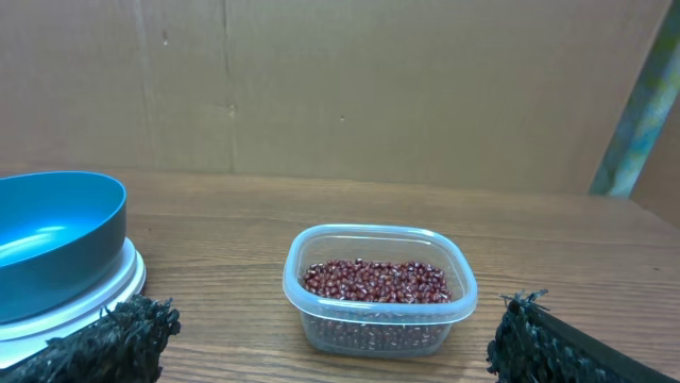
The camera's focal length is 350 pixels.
The distance between the lens and the surface at [587, 152] is 0.595 metres.
The estimated depth of the surface at [456, 342] from the camera is 0.312 metres.
Along the camera's viewing axis, the surface at [548, 348] is 0.076 metres out.
The depth of the surface at [313, 283] is 0.311 metres.
In the real scene, the surface at [522, 195] and the surface at [456, 342] are separated by 0.390 metres, point to point.
